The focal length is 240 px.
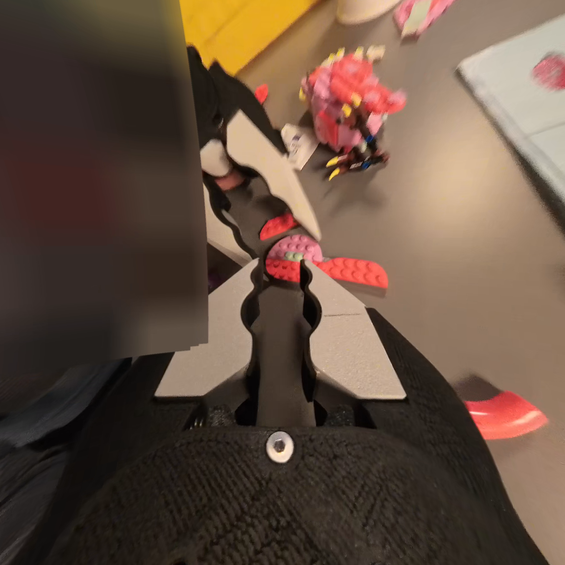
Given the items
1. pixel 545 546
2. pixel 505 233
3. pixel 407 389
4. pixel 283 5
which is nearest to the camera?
pixel 407 389

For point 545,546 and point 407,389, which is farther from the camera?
point 545,546

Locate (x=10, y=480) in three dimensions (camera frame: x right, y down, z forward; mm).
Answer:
(-287, 209, 250)

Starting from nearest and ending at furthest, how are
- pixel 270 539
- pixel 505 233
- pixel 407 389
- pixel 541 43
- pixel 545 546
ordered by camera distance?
1. pixel 270 539
2. pixel 407 389
3. pixel 545 546
4. pixel 505 233
5. pixel 541 43

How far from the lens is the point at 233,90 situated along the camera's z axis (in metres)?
0.16

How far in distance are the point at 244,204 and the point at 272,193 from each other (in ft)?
0.27

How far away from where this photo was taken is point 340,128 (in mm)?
194

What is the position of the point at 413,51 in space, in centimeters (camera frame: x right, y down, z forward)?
(12.7, -22.3, 22.9)

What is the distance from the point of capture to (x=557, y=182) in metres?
0.14

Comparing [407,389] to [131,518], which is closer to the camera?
[131,518]

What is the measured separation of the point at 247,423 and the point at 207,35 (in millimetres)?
456

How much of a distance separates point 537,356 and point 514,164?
4.83 inches

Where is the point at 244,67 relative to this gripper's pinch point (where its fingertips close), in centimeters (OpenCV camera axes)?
(-5.7, -31.5, 20.9)

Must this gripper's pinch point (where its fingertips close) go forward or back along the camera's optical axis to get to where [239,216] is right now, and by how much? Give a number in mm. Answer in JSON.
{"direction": "forward", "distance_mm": 90}

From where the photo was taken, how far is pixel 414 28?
0.23 meters

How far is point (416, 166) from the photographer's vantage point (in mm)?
183

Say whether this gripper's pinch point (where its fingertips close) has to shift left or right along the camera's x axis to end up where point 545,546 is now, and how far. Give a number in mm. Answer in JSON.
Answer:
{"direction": "right", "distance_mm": 107}

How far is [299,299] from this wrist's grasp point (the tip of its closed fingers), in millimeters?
41

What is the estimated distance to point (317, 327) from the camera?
86 millimetres

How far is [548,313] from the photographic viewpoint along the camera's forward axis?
0.399ft

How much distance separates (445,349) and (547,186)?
0.12 metres

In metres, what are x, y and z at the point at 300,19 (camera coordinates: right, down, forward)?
(0.026, -0.383, 0.346)

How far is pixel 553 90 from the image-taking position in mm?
160

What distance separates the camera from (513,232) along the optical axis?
0.14 m

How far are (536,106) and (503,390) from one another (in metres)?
0.19

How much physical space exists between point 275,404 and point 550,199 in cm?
20.9

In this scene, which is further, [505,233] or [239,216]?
[239,216]
